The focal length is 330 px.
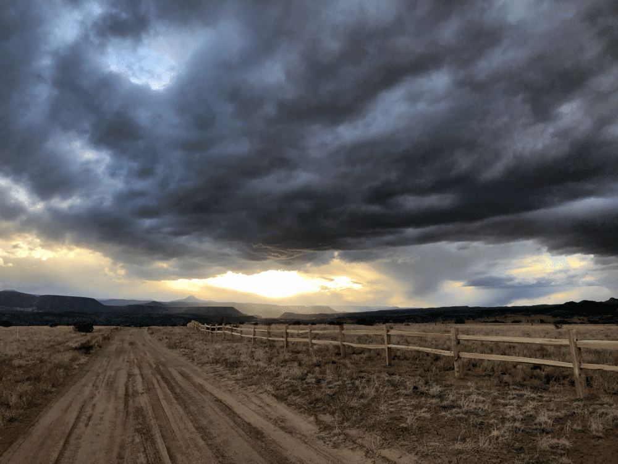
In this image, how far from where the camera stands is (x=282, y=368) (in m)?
13.2

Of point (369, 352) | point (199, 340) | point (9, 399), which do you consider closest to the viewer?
point (9, 399)

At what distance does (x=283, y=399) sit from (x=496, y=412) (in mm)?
5288

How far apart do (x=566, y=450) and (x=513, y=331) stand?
31.5 meters

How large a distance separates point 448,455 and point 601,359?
11.5 m

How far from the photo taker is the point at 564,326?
4041cm

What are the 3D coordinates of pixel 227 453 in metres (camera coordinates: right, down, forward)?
(-1.44, 3.94, 5.86)

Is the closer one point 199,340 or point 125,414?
point 125,414

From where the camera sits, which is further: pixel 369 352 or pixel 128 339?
pixel 128 339

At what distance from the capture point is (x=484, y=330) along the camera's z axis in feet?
121

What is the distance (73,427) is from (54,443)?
936 mm

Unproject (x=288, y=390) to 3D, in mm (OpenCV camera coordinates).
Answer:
(-611, 4807, 10039)

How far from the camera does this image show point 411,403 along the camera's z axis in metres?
8.40

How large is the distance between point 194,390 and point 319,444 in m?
5.84

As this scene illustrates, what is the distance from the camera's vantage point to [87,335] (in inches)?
1485

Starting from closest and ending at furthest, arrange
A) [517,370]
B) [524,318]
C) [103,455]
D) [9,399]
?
[103,455] → [9,399] → [517,370] → [524,318]

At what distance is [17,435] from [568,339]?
13.3 meters

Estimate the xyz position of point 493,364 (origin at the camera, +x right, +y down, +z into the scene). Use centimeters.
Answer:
(720, 517, 1287)

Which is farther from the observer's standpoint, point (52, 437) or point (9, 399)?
point (9, 399)

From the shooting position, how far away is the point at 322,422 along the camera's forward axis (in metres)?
7.41

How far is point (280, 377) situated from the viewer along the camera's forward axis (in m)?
11.6

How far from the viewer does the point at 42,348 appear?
22641 mm

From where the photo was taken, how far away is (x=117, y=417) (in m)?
7.98
